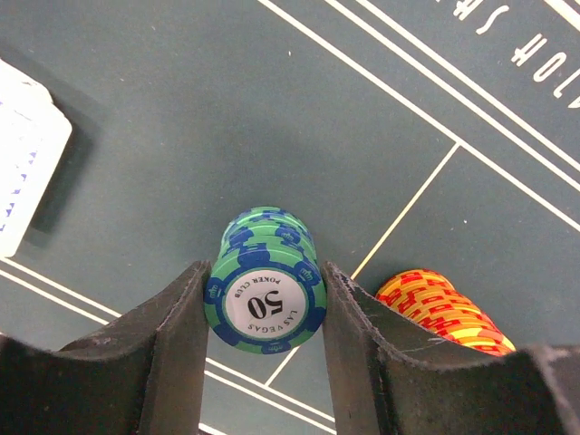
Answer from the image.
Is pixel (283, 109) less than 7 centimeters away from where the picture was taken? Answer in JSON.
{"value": false}

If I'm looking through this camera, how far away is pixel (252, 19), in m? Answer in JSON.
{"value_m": 0.145}

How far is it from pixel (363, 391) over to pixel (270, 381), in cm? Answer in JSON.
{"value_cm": 14.1}

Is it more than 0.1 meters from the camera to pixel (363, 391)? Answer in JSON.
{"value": false}

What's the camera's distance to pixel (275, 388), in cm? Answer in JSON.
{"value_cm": 20.5}

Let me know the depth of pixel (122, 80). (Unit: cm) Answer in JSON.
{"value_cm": 14.9}

